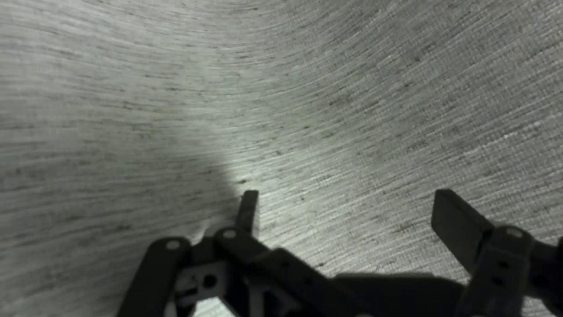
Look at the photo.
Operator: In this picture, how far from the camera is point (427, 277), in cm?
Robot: 9.5
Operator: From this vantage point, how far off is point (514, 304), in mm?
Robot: 74
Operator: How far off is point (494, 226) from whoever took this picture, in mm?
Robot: 122
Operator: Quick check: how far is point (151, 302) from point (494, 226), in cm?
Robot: 12.1
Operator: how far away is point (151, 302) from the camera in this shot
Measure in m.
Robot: 0.083
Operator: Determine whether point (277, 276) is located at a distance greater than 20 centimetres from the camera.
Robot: nope
